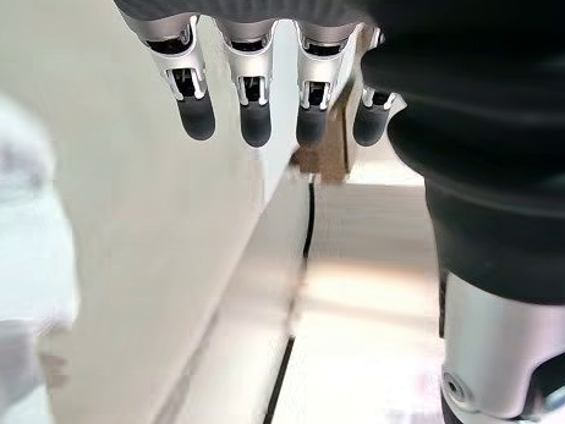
Input: Depth to the point at (257,187), please. Roughly is fine.
Output: 716 mm.
Input: If you stretched a string from the point at (38,182) straight to the point at (344,343), how long would it be? Roughly is fine.
Output: 2301 mm.
Input: How far does the camera sit from the point at (38,182)? Roughly is fine.
Output: 305 mm.
